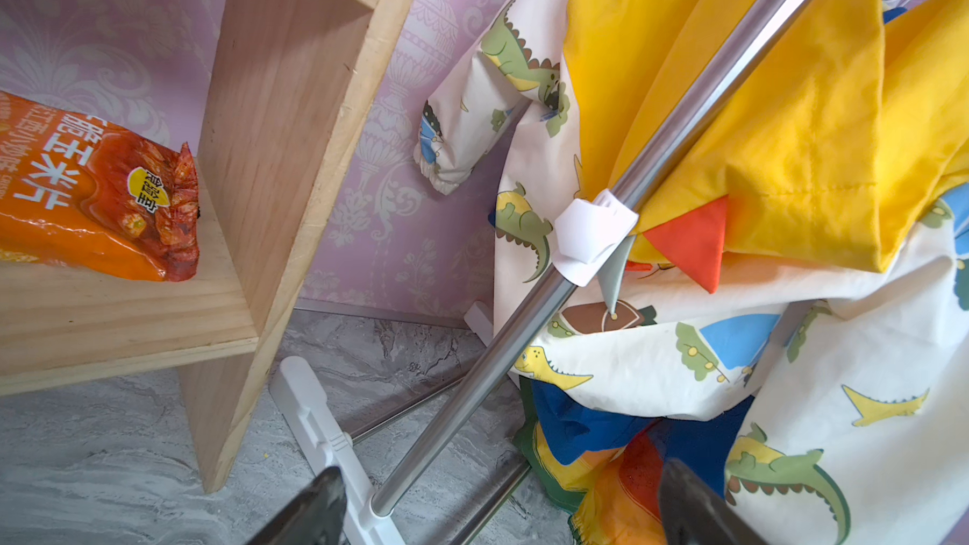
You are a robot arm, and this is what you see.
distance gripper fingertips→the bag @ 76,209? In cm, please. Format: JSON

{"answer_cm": 25.4}

